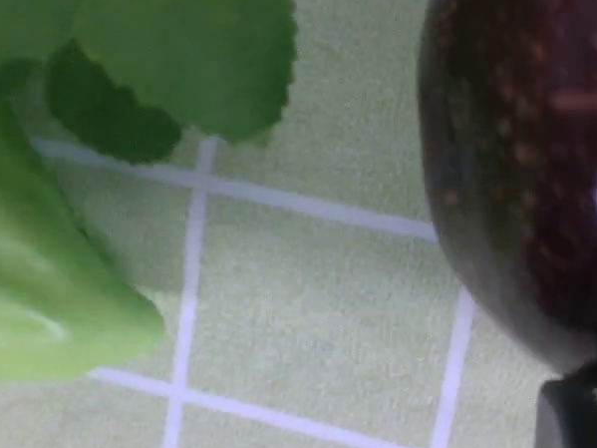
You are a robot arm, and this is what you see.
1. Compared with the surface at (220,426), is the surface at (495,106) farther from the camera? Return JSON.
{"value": false}
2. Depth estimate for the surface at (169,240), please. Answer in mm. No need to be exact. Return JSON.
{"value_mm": 164}
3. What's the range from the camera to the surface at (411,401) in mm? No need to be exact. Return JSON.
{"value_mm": 160}
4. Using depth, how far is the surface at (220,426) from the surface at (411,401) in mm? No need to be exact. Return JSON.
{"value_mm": 36}
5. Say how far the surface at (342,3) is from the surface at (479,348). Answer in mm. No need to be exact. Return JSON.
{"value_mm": 63}
